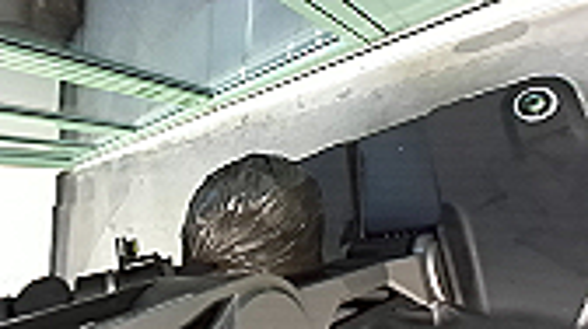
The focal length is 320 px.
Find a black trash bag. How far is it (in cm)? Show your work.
Pixel: (253, 232)
Edges: (191, 210), (324, 218)
Span in pixels = √((324 − 191)² + (218 − 210)²) = 133 px
Physical span ≈ 21.7 cm
Distance from the camera = focal length × physical span / span in pixels = 320 × 21.7 / 133 = 52.2 cm
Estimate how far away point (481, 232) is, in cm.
55.3
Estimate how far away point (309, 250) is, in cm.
51.1
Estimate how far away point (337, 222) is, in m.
0.756
